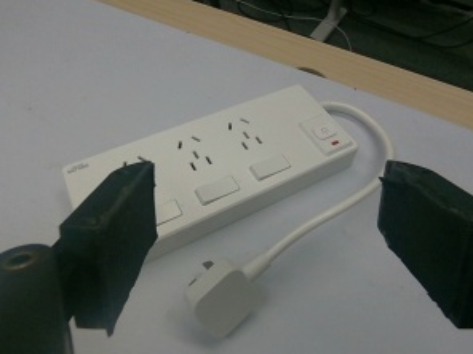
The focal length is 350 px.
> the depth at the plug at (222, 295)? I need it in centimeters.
19.4 centimeters
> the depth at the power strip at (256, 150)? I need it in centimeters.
26.9 centimeters
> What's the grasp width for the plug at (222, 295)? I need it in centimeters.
3.4 centimeters
